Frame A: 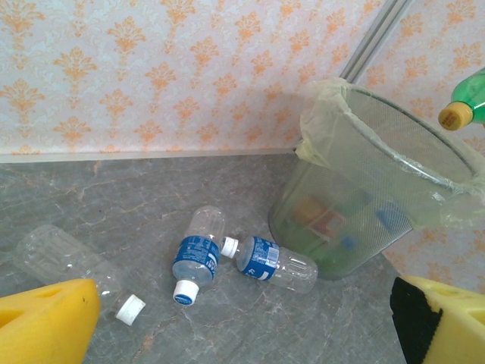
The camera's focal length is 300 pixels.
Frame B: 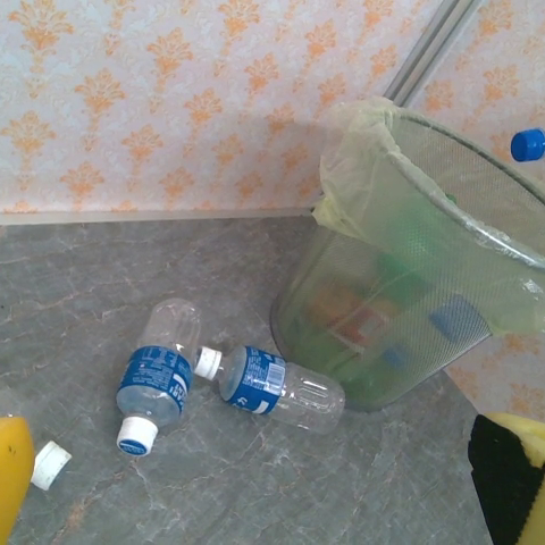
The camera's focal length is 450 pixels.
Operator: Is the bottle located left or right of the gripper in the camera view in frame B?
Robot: left
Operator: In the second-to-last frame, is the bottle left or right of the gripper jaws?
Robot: left
